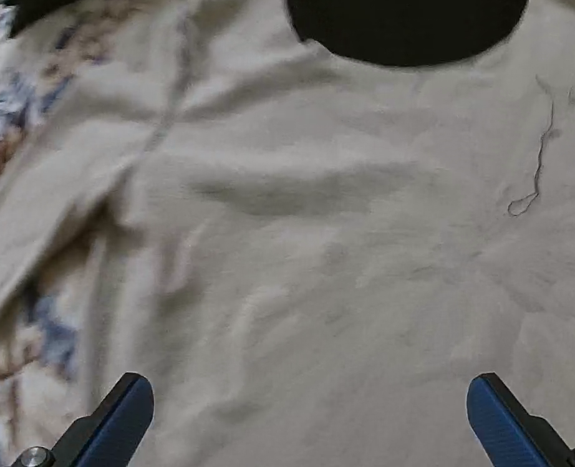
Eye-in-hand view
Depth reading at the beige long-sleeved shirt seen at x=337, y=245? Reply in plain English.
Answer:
The camera is 18.1 cm from the beige long-sleeved shirt seen at x=337, y=245.
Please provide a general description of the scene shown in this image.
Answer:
A light beige or grey garment with a sleeve on the left is spread out over a surface with a blue, brown and cream pattern. A dark rounded shape is visible at the top edge, and a loose thread lies on the fabric towards the right. Two blue and black gripper fingertips appear in the lower corners.
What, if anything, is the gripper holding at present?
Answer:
The gripper does not appear to be holding anything.
